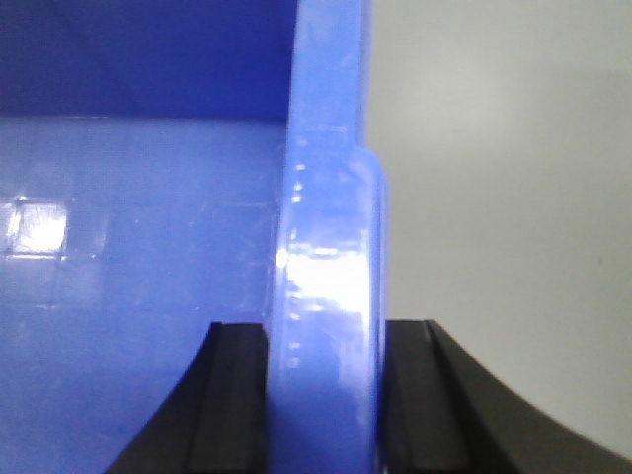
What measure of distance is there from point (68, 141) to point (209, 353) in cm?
26.1

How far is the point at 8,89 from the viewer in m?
0.286

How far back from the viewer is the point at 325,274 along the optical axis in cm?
9.6

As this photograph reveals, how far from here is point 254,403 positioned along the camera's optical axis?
84 mm

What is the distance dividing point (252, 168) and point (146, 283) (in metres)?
0.090

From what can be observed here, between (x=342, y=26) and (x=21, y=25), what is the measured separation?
19.9 cm

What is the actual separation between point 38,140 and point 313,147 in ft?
0.903

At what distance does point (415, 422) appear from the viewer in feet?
0.263

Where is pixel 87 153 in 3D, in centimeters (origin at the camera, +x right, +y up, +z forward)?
(-14.1, 4.1, 30.3)

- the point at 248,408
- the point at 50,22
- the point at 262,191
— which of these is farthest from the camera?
the point at 262,191

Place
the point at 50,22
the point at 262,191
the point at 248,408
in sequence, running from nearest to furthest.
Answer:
the point at 248,408
the point at 50,22
the point at 262,191

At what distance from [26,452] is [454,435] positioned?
277 mm

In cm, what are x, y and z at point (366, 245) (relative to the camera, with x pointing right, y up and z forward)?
(1.0, -0.5, 9.8)

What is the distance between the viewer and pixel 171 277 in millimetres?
274

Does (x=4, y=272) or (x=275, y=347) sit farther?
(x=4, y=272)

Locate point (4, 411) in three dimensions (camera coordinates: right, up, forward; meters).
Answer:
(-0.145, -0.088, 0.228)

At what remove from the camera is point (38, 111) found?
31.0 cm

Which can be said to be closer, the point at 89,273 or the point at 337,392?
the point at 337,392

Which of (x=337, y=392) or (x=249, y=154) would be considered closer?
(x=337, y=392)

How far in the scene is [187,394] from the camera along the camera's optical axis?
0.279 feet

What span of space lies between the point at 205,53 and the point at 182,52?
0.012m

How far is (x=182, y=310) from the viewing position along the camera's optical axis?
278 millimetres

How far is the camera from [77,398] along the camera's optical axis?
26.2 centimetres
